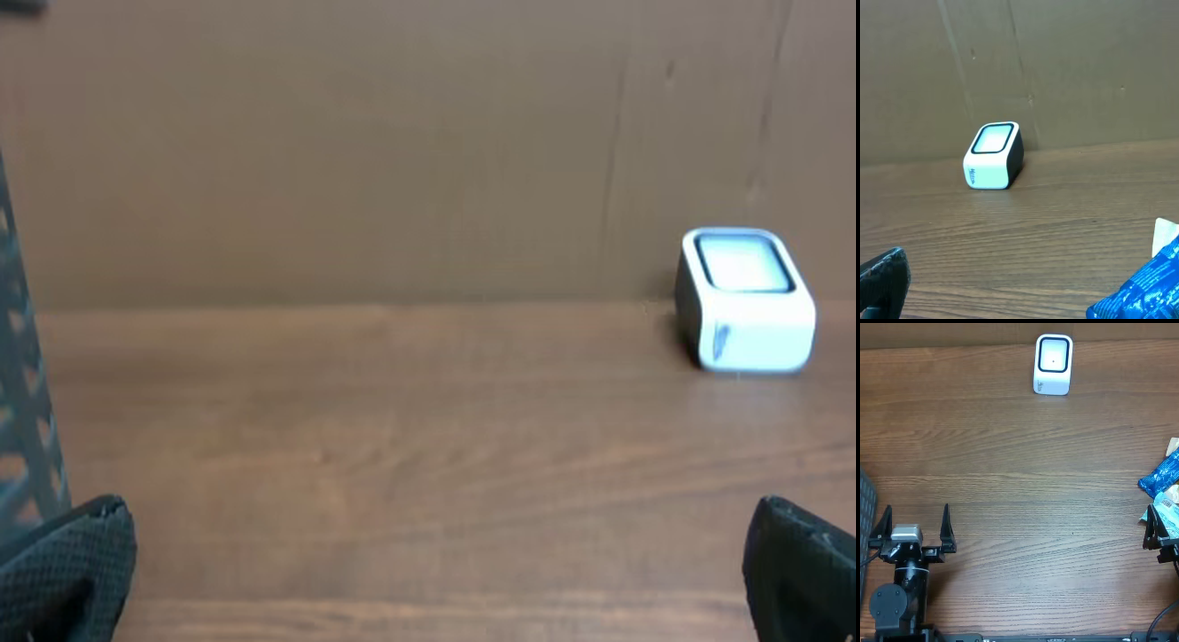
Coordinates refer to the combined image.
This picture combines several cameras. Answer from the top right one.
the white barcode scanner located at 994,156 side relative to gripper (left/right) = left
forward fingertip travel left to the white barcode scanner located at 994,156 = 399 millimeters
